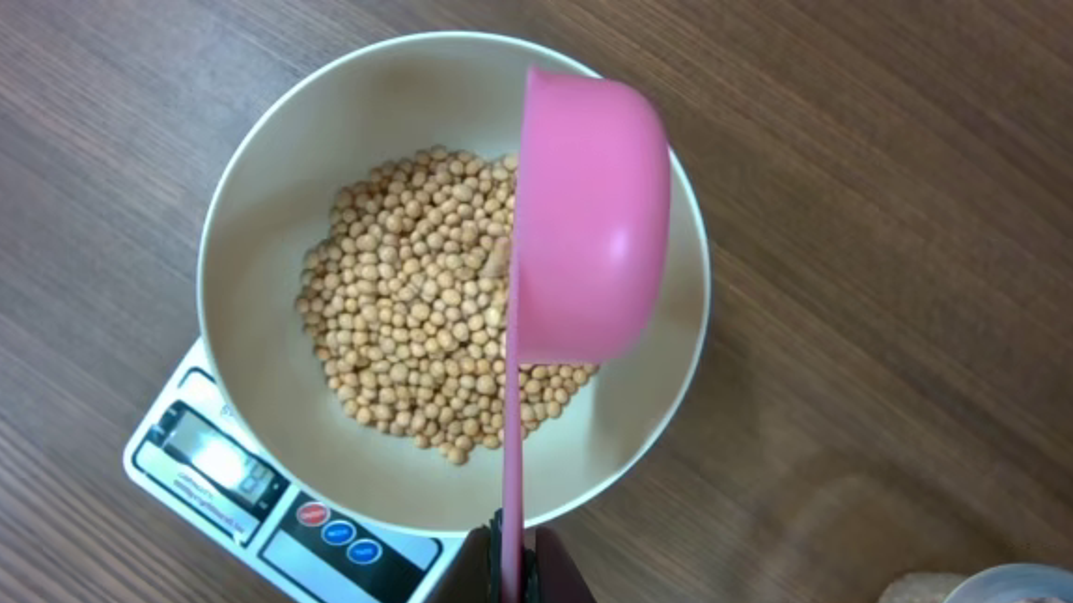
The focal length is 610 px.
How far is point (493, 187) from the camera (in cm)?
25.4
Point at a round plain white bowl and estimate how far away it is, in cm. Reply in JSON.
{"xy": [422, 90], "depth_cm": 22.8}
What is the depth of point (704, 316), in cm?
19.7
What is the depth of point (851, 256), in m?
0.306
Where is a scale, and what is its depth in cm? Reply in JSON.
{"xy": [361, 570], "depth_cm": 26.9}
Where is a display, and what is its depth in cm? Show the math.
Location: (211, 450)
Edge pixels: (175, 426), (264, 491)
Size in pixels = √((264 − 175)² + (491 − 426)²) = 110 px
True size ≈ 5.1 cm
Depth = focal length × true size / size in pixels = 610 × 5.1 / 110 = 28.3 cm
